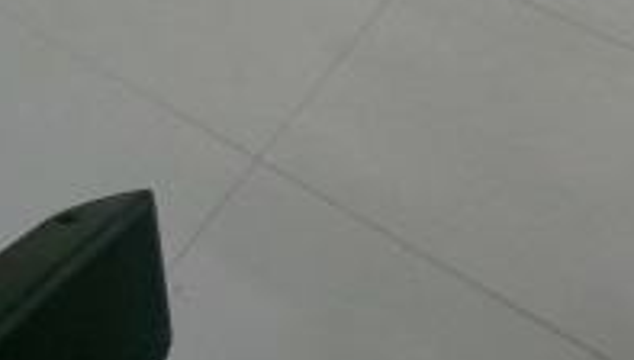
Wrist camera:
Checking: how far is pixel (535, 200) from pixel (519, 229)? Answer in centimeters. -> Approx. 1.0 cm.
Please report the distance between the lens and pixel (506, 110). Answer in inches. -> Approx. 8.2 in.
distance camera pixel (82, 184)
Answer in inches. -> Approx. 8.9 in.
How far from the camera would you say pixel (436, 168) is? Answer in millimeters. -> Approx. 204 mm.
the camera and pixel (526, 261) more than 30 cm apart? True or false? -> False.
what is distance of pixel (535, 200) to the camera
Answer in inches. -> Approx. 7.6 in.
